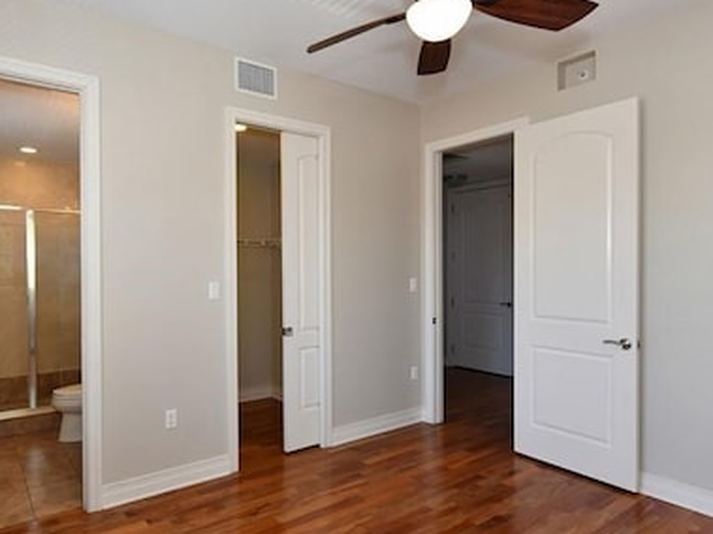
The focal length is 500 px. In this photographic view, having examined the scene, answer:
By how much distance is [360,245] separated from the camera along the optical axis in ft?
12.8

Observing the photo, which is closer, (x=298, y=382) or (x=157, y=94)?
(x=157, y=94)

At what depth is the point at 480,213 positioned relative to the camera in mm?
6998

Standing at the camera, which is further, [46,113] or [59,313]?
[59,313]

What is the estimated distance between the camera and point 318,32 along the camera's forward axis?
3011mm

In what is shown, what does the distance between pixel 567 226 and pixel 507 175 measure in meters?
3.46

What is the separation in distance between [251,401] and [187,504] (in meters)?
2.27

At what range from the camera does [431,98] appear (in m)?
4.22

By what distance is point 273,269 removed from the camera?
5.30 metres

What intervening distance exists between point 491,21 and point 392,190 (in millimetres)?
1440

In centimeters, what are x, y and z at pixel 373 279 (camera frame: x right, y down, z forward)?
(11, 10, 398)

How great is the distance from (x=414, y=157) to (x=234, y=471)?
110 inches

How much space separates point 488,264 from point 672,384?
3896mm

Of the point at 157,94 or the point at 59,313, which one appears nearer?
the point at 157,94

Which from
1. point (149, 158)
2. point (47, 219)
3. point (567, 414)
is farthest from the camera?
point (47, 219)

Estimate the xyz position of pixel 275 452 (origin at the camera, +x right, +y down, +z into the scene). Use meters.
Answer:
(-0.59, 1.32, 3.49)

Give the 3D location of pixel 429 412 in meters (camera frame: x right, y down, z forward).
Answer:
(0.58, 1.22, 4.23)

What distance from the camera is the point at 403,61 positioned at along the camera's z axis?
3.45m

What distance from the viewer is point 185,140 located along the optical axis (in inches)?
115

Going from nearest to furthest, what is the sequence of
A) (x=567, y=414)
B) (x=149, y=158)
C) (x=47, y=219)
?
(x=149, y=158) → (x=567, y=414) → (x=47, y=219)

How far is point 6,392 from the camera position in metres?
4.11

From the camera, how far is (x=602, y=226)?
3.21 m

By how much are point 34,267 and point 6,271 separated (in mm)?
243
